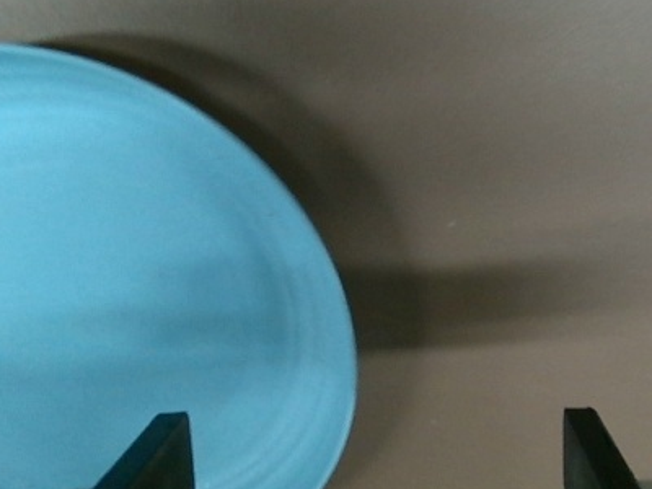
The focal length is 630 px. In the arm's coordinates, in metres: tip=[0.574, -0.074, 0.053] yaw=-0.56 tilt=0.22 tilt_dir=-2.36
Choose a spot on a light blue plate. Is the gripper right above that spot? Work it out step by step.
Light blue plate: pixel (108, 268)
Where the gripper would land: (397, 297)
Offset right in the image ≈ -0.101 m
Offset up in the image ≈ 0.013 m
Image right, in the arm's axes = (cos(yaw), sin(yaw)) = (cos(-0.56), sin(-0.56)) = (0.847, -0.531)
Image up, in the arm's axes = (-sin(yaw), cos(yaw)) = (0.531, 0.847)
Move = offset right × image right + offset up × image up = -0.101 × (0.847, -0.531) + 0.013 × (0.531, 0.847) = (-0.079, 0.065) m
Goal = tip + move = (0.574, -0.074) + (-0.079, 0.065) = (0.495, -0.009) m
Length of the move = √((-0.079)² + 0.065²) = 0.102 m
Lined up (within 0.02 m)? 0.102 ≥ 0.02, so no
